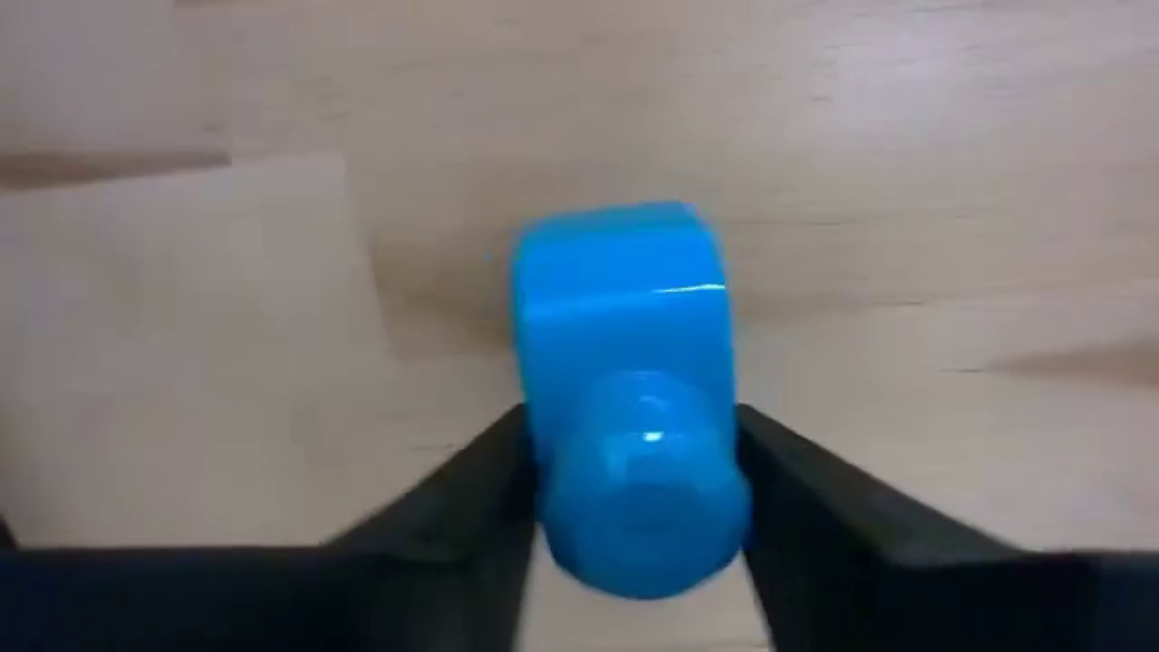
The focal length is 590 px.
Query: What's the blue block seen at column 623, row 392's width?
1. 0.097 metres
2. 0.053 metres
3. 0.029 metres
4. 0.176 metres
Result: 3. 0.029 metres
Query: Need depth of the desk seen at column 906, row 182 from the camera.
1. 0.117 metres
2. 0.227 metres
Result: 1. 0.117 metres
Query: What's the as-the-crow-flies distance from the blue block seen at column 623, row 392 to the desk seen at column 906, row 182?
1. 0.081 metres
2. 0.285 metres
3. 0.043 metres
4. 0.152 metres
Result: 1. 0.081 metres
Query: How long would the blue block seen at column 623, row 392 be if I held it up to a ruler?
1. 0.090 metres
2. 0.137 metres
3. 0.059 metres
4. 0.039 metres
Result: 3. 0.059 metres
